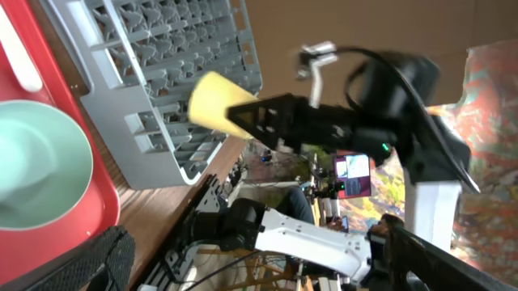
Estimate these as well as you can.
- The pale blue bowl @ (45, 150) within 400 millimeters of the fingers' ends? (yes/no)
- Yes
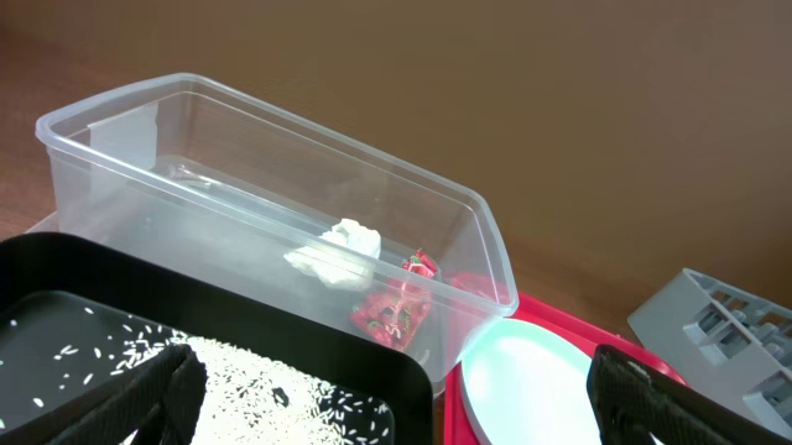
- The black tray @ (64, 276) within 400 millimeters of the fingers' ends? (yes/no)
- Yes
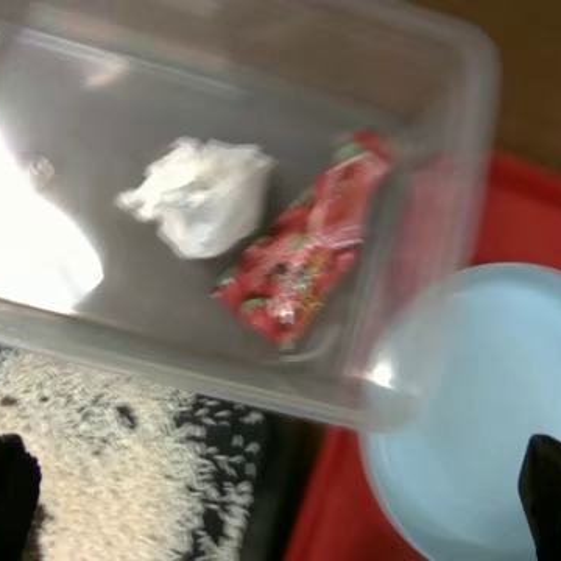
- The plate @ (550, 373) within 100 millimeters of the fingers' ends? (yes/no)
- No
